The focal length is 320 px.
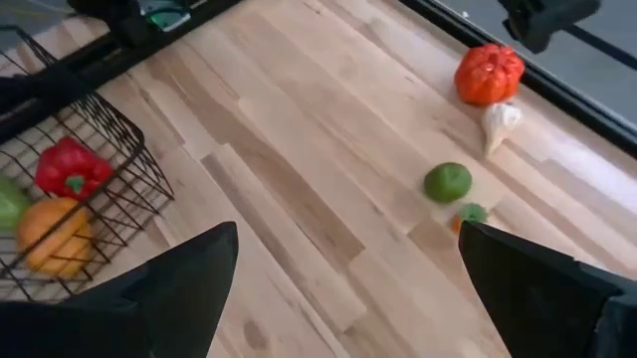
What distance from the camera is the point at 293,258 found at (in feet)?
1.218

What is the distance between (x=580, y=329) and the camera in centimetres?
6.3

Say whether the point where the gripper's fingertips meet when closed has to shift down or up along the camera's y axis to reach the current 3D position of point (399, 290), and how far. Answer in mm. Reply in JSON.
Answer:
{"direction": "down", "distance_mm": 102}

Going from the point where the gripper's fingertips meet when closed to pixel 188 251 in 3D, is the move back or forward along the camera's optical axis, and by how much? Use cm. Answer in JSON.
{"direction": "back", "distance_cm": 2.9}

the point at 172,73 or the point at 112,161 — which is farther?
the point at 172,73

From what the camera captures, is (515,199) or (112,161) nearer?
(515,199)

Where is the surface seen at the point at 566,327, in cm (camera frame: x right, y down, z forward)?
(5.0, 3.1, 6.6)

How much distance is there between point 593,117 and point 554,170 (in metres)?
0.090

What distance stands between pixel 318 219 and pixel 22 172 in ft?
1.374

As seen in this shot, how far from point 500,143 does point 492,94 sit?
6.3 cm

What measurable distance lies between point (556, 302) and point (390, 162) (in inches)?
13.71

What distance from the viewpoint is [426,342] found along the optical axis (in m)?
0.328

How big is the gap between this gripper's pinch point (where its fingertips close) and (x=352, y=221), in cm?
27.8

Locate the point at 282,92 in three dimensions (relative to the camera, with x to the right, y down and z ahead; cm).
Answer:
(-6.2, -12.7, 46.8)

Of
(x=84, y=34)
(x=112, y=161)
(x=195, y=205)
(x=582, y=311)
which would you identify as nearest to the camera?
(x=582, y=311)

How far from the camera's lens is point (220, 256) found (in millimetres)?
90

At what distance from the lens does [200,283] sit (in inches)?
3.12

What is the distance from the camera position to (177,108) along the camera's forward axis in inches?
18.45

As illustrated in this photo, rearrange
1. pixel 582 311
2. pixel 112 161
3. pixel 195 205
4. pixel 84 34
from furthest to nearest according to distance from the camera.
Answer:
pixel 84 34
pixel 112 161
pixel 195 205
pixel 582 311

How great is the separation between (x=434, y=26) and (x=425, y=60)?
7.1 cm

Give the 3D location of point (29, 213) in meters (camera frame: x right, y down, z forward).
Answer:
(-0.325, 0.036, 0.350)

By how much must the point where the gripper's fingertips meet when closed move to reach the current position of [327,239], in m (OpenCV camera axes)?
(-0.007, 0.050, 0.268)

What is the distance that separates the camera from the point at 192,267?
7.6 cm

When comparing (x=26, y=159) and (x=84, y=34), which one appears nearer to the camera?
(x=26, y=159)

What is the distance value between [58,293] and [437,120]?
0.511 metres

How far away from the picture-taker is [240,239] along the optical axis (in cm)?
38.4

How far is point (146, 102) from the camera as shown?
0.477 m
